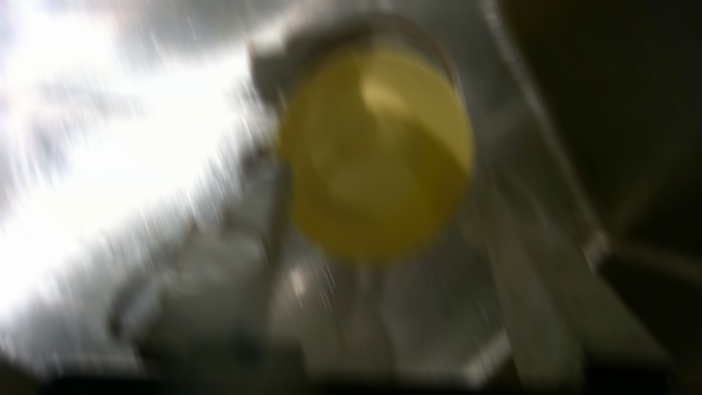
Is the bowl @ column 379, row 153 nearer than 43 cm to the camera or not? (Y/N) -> Y
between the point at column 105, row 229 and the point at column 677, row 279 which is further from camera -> the point at column 677, row 279
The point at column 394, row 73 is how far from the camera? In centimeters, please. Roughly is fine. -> approximately 21 cm
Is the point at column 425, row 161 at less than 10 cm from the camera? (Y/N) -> N
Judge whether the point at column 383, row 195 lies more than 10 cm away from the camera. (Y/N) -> Y
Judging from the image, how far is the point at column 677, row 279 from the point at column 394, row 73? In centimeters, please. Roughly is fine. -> approximately 29 cm
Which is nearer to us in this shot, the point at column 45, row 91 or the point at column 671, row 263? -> the point at column 45, row 91
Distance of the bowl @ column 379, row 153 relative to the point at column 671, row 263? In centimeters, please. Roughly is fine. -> approximately 27 cm
